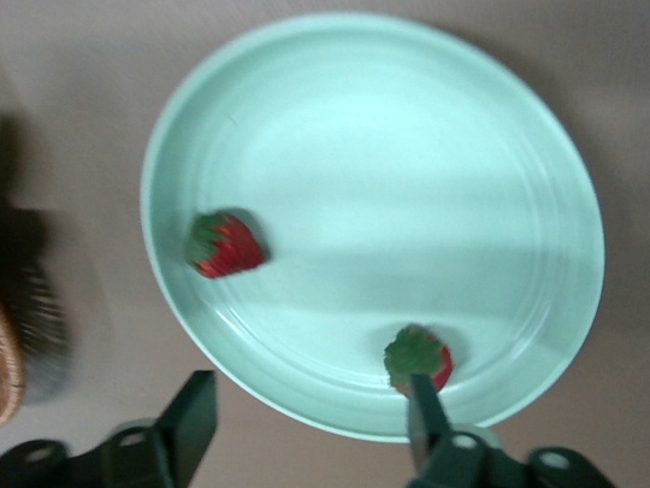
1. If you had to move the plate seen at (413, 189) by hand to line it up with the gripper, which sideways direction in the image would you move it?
left
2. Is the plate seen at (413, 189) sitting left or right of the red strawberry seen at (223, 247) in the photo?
right
